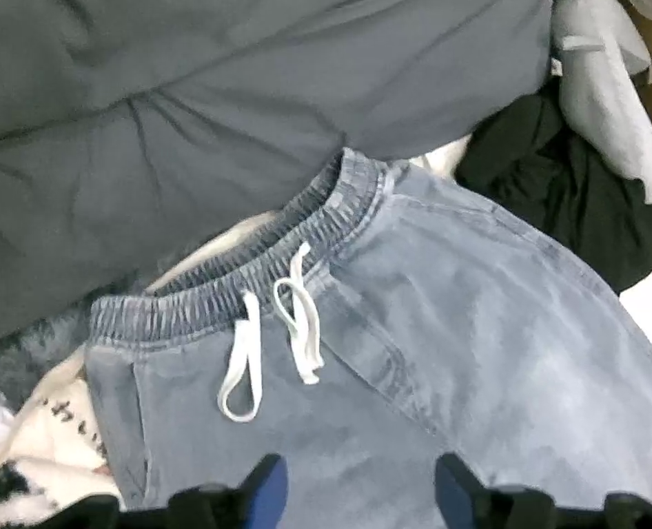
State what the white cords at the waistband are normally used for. Tightening the waist
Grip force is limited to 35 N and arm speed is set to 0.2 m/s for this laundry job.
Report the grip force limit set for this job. The grip force limit is 35 N.
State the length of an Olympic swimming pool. An Olympic swimming pool is 50 metres long.
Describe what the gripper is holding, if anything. The gripper's fingers are open and it isn't holding anything.
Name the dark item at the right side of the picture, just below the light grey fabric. A piece of black fabric
Of the point seen at (123, 33) and the white drawstring seen at (251, 333), which has the smaller depth? the point seen at (123, 33)
